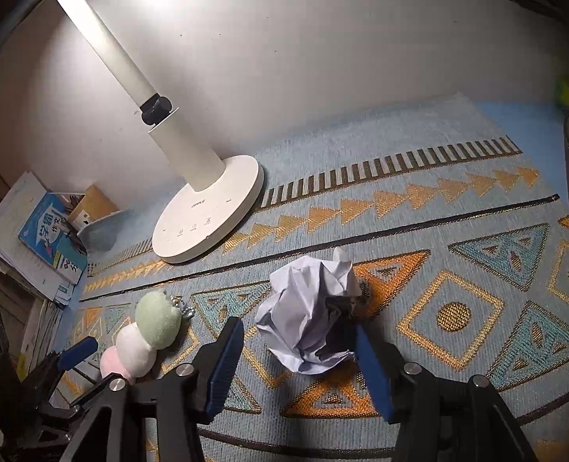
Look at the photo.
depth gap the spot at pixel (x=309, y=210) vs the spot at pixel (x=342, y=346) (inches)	3.7
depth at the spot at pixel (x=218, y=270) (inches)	7.8
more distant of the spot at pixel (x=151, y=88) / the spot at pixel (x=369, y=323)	spot at pixel (x=151, y=88)
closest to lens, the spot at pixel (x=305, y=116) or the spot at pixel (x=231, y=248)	spot at pixel (x=231, y=248)
